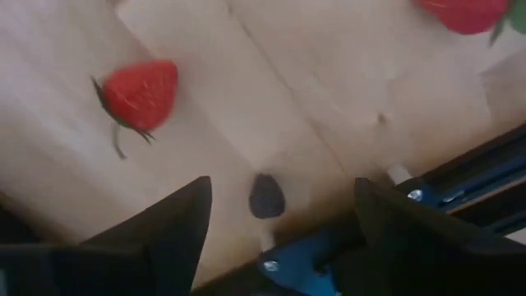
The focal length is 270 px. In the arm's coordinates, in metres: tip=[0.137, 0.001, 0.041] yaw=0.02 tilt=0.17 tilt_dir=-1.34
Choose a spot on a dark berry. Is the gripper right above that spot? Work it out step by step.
Dark berry: pixel (265, 196)
Going straight down, the gripper lands at: (278, 126)
Gap right in the image ≈ -0.008 m
Gap up in the image ≈ -0.050 m
Image right, in the arm's axes = (cos(yaw), sin(yaw)) = (cos(0.02), sin(0.02)) = (1.000, 0.020)
Image up, in the arm's axes = (-sin(yaw), cos(yaw)) = (-0.020, 1.000)
Move = gap right × image right + gap up × image up = -0.008 × (1.000, 0.020) + (-0.050) × (-0.020, 1.000) = (-0.007, -0.050) m
New position = tip + move = (0.137, 0.001) + (-0.007, -0.050) = (0.130, -0.049) m
Length of the move = √((-0.007)² + (-0.050)²) = 0.050 m
Lined up (within 0.02 m)? 0.050 ≥ 0.02, so no
